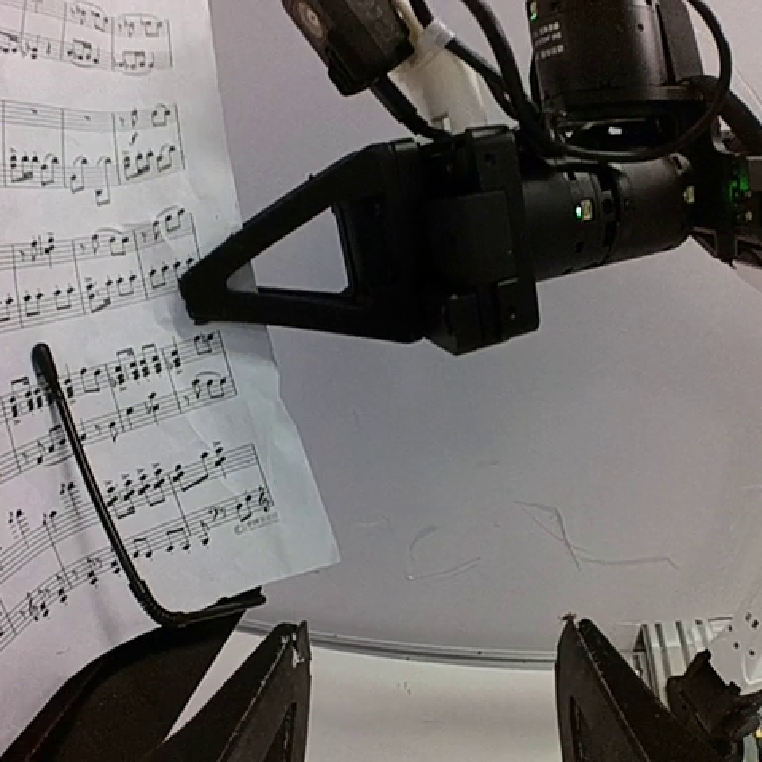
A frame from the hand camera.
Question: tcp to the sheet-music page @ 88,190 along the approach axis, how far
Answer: 3.4 in

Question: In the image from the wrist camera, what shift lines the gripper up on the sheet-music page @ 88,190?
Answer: left 4.2 in, up 3.1 in

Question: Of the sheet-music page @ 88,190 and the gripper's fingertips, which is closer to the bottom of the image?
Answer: the gripper's fingertips

